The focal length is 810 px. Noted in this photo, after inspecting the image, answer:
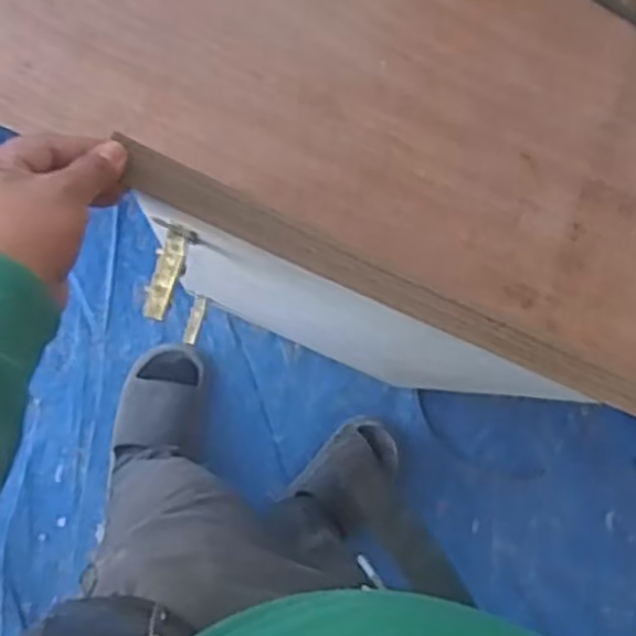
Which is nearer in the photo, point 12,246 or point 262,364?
point 12,246

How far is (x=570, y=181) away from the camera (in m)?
0.649

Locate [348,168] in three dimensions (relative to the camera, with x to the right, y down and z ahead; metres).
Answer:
(0.025, -0.119, 0.645)

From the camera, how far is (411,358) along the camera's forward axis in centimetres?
126.0

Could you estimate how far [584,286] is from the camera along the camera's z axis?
652mm

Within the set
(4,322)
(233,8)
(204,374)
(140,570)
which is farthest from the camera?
(204,374)

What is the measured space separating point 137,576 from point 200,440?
0.682 metres

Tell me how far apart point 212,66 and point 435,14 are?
18.3cm

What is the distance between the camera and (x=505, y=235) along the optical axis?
2.135 feet

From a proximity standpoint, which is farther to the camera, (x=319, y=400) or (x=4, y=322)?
(x=319, y=400)

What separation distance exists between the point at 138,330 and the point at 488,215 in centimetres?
72.4

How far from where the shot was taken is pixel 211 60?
2.083 ft

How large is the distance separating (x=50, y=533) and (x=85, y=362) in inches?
9.95

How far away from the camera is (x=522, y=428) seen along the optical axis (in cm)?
128.3

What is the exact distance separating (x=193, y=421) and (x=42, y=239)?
799mm

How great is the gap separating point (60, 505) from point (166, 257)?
0.745m

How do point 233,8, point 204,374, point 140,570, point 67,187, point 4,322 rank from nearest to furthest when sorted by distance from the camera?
1. point 4,322
2. point 67,187
3. point 140,570
4. point 233,8
5. point 204,374

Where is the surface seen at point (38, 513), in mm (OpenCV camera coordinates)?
(-409, 286, 1228)

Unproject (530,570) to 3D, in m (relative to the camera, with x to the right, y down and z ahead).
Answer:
(0.340, 0.402, 1.292)

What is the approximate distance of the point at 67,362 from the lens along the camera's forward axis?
123.6cm

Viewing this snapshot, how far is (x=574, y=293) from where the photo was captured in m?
0.652

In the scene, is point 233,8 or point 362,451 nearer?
point 233,8

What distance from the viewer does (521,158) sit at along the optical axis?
0.652 m
